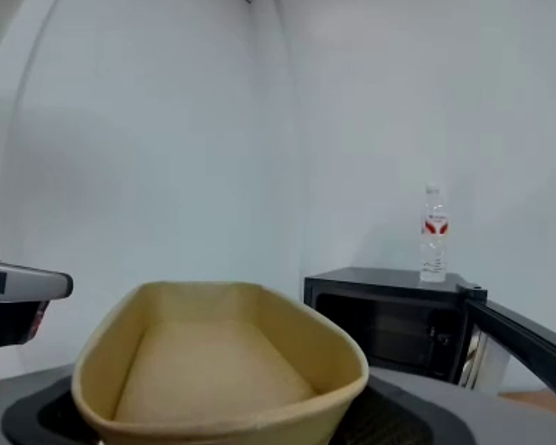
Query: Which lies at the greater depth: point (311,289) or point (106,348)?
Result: point (311,289)
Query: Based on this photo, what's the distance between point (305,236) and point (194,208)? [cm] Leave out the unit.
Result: 47
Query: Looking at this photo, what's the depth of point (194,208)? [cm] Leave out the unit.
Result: 66
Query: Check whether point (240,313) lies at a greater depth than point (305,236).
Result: nope
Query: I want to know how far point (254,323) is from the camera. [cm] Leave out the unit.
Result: 17
